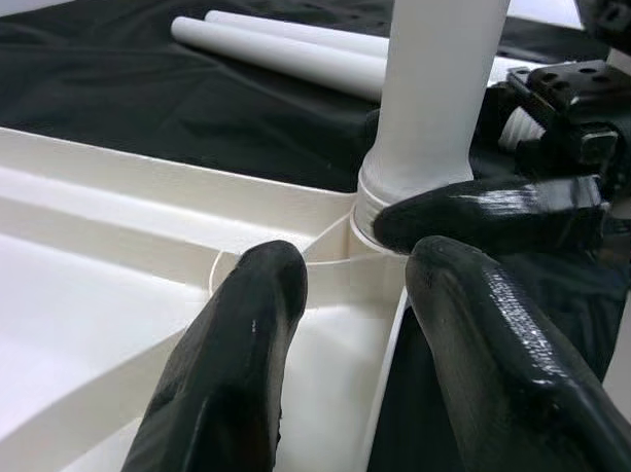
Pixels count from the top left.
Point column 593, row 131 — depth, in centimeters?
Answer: Looks like 14.7 cm.
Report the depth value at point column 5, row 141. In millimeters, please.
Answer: Somewhere near 260 mm.
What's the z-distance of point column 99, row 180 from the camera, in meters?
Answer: Approximately 0.259 m.
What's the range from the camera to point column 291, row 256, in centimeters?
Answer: Looks like 9.4 cm.
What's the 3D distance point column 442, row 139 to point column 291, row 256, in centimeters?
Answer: It comes to 8.6 cm.
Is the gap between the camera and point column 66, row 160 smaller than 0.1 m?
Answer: No.
